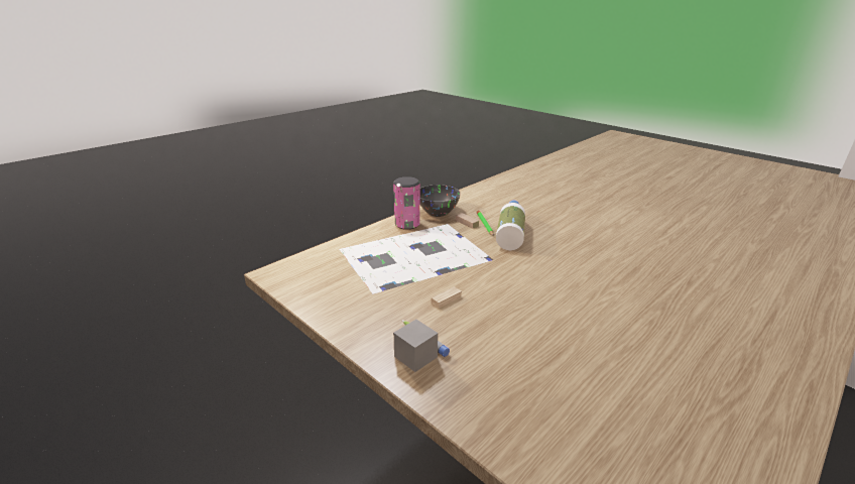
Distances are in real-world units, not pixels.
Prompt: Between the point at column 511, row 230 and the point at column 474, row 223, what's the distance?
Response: 5.7 inches

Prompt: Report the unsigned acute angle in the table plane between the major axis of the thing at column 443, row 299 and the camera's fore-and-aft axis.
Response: 49°

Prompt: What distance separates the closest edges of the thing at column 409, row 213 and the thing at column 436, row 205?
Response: 0.7 inches

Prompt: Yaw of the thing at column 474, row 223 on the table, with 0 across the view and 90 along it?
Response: 49°

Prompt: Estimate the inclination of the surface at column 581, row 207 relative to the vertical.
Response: 90°

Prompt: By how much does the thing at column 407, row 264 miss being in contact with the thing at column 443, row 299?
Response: 2.7 inches

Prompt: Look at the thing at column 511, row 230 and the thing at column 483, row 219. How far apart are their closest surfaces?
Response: 0.6 inches

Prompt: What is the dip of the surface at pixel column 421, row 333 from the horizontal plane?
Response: 0°

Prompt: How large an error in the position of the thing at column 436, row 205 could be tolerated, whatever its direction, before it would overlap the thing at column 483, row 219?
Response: 2.3 inches

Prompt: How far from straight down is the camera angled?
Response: 62°

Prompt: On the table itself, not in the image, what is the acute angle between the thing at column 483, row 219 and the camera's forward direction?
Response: 10°

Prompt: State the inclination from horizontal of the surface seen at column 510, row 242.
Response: 90°

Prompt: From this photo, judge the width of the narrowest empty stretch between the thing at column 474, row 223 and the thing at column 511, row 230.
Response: 2.1 inches

